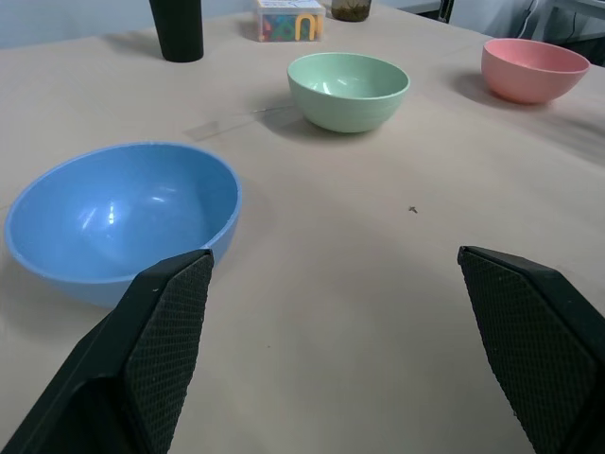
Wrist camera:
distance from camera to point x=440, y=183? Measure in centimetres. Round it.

Looks like 35 cm.

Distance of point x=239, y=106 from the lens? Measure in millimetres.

455 mm from the camera.

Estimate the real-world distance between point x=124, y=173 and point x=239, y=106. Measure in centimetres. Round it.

Looks like 21 cm.

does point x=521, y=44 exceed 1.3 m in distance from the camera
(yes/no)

no

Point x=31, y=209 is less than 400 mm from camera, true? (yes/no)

yes

